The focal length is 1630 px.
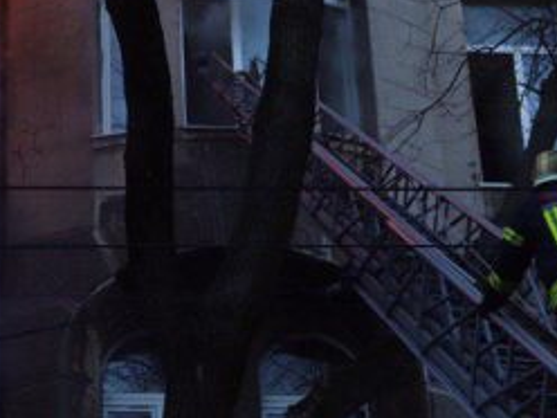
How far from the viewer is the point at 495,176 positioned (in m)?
14.4

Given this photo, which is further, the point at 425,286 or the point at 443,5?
the point at 443,5

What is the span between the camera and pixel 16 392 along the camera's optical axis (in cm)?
1225

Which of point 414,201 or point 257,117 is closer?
point 257,117

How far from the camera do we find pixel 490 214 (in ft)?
45.3

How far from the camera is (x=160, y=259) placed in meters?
8.55

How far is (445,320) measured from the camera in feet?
33.4

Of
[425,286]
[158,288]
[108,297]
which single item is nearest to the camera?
[158,288]

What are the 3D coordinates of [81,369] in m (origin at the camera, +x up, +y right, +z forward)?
(-1.21, -1.48, 12.27)

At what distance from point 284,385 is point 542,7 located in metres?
4.58

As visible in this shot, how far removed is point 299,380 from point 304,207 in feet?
5.19

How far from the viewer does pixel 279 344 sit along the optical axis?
43.2 ft

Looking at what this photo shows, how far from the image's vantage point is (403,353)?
11.3 m

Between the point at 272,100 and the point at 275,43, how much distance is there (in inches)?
14.2

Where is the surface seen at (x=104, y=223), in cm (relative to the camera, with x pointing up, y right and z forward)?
(-11, -136, 1270)

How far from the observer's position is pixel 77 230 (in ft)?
41.6

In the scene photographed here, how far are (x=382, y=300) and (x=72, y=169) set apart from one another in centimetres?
325

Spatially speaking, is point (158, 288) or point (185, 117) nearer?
point (158, 288)

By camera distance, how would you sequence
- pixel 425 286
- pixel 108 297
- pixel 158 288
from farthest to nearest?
pixel 108 297
pixel 425 286
pixel 158 288

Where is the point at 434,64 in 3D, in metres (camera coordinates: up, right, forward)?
(1.25, 1.35, 14.11)

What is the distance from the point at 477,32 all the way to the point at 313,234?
3329mm

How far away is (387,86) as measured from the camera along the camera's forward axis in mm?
13622

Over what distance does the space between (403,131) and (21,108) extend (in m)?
3.16
